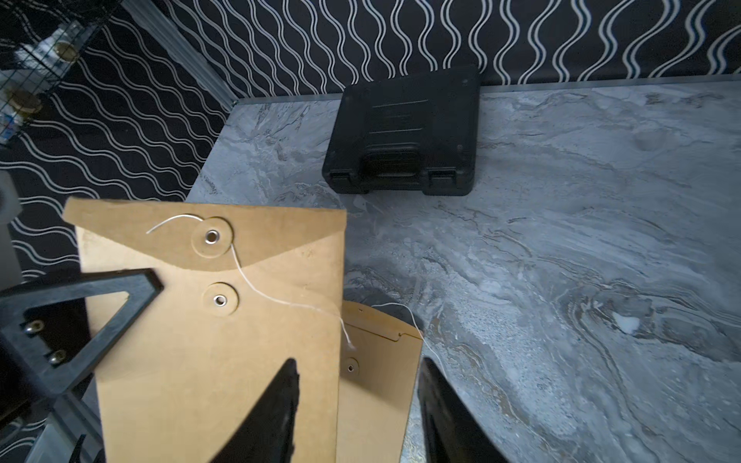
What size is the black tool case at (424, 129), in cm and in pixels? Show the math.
Physical size ≈ 23.2 cm
Endpoints: (333, 128), (476, 131)
Size in the image = √((476 - 333)² + (131 - 128)²) = 143 px
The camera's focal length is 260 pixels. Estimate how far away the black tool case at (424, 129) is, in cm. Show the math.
Distance = focal length × physical size / size in the image = 260 × 23.2 / 143 = 42.2 cm
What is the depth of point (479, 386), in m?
0.302
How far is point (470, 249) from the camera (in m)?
0.365
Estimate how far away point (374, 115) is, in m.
0.435
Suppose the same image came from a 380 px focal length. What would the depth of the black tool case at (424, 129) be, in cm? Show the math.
Distance = focal length × physical size / size in the image = 380 × 23.2 / 143 = 61.7 cm
